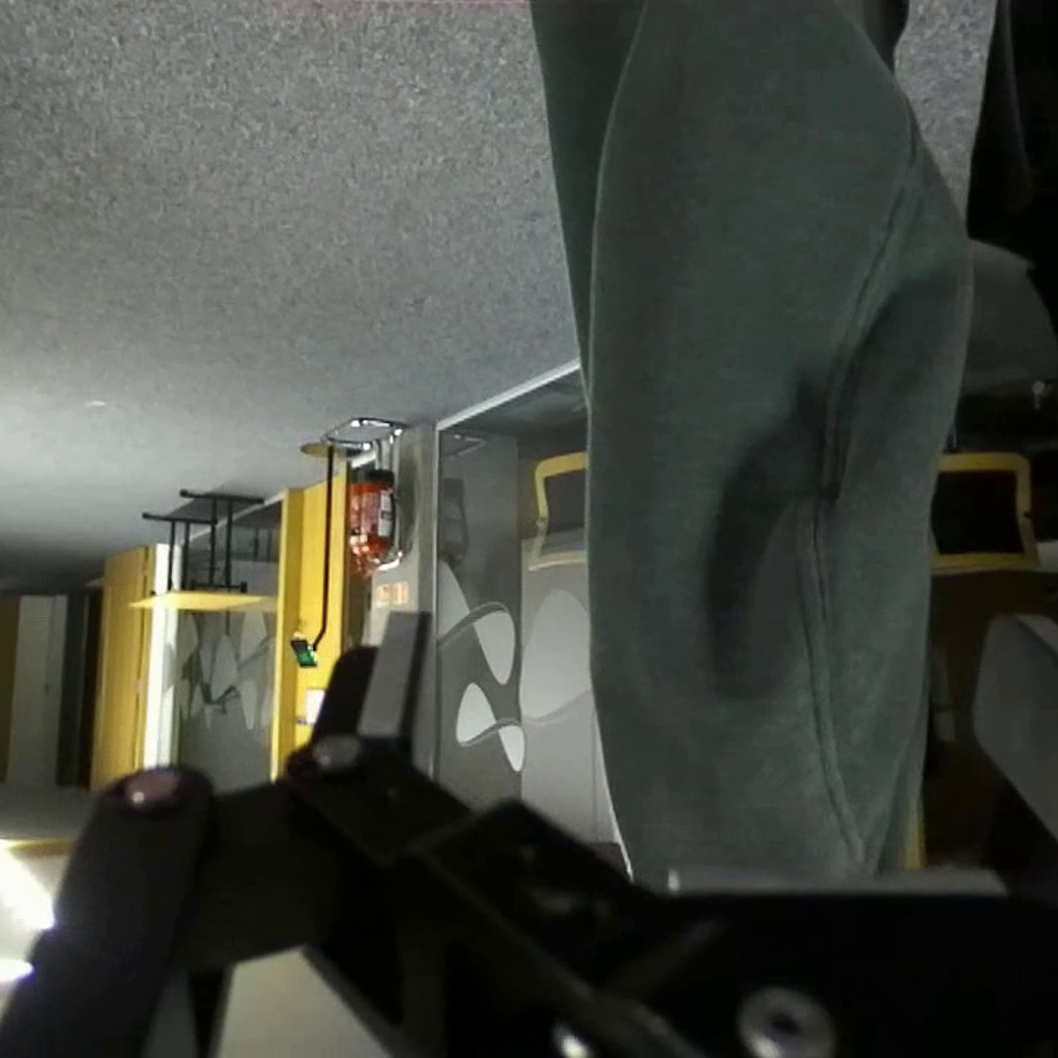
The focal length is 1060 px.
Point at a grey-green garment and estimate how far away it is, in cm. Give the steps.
Pixel: (763, 222)
Endpoints: (590, 449), (950, 417)
Span in the image = √((950 - 590)² + (449 - 417)²) = 361 px
Actual span ≈ 8.8 cm
Depth = focal length · actual span / span in the image = 1060 · 8.8 / 361 = 25.8 cm
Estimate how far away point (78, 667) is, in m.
7.65
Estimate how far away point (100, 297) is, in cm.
358.1
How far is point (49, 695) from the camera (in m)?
7.50
